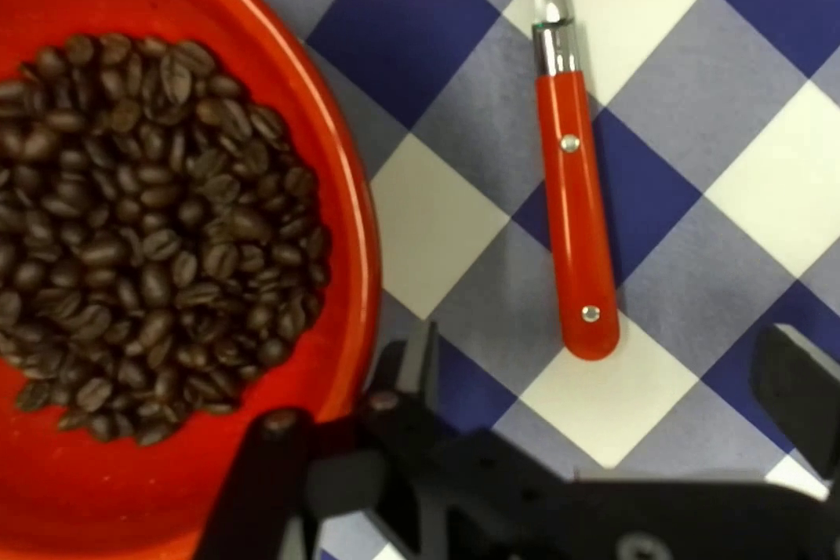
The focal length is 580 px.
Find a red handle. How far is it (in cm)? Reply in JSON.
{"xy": [580, 243], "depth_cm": 16.7}
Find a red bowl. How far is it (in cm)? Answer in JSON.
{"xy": [88, 500], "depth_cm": 16.4}
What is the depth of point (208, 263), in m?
0.162
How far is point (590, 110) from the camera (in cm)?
17.2
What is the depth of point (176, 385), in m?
0.170
